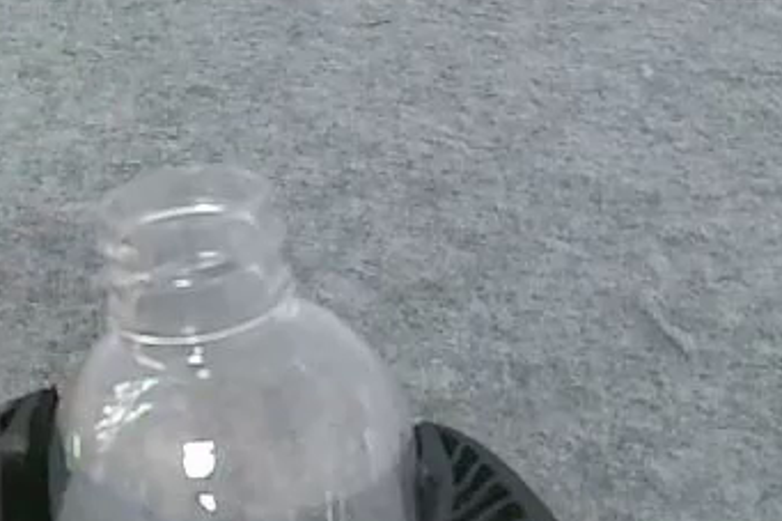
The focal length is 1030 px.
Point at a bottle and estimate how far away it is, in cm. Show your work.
Pixel: (239, 494)
Opposite edges: (65, 470), (411, 470)
Size in the image = 411 - 65 = 346 px
Real size: about 4.1 cm
Distance from the camera = focal length * real size / size in the image = 1030 * 4.1 / 346 = 12.2 cm
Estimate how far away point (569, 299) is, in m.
0.330
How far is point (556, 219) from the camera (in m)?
0.358
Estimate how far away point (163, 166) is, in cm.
36.3
